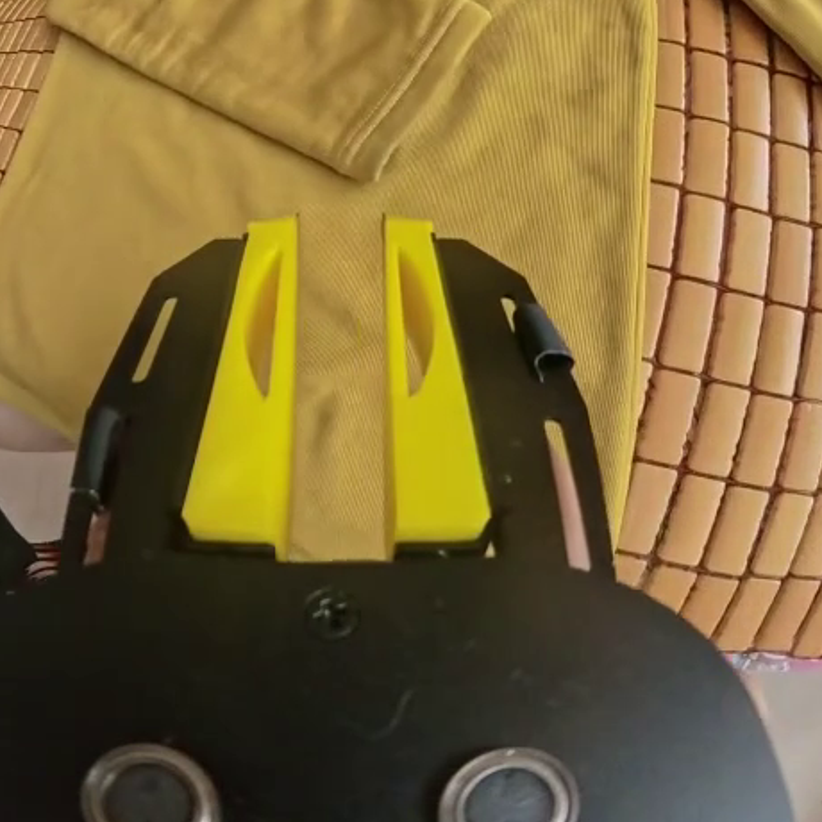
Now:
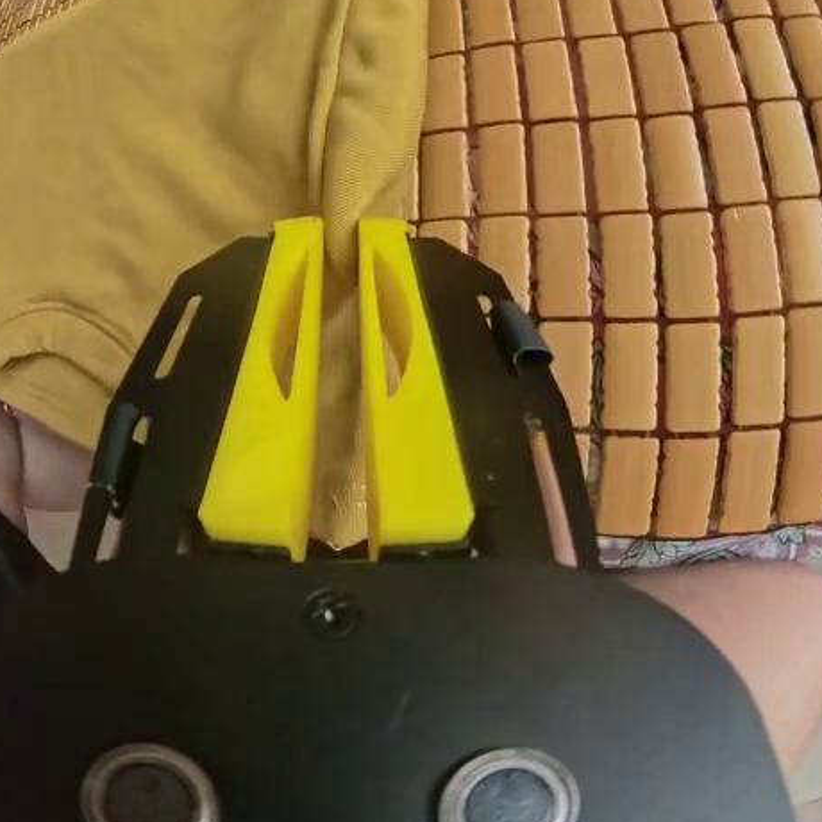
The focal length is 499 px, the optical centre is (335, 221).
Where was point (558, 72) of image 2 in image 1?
[708, 230]
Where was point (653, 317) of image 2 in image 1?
[721, 477]
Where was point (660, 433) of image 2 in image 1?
[695, 571]
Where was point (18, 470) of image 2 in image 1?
out of view
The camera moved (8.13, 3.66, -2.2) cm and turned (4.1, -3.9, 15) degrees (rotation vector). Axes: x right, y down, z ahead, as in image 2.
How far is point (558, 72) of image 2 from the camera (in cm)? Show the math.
In image 1: (708, 230)
Lens distortion: too large to triangulate
Estimated depth ≈ 20.1 cm
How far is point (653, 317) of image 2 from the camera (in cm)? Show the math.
In image 1: (721, 477)
Lens distortion: too large to triangulate
Estimated depth ≈ 16.2 cm
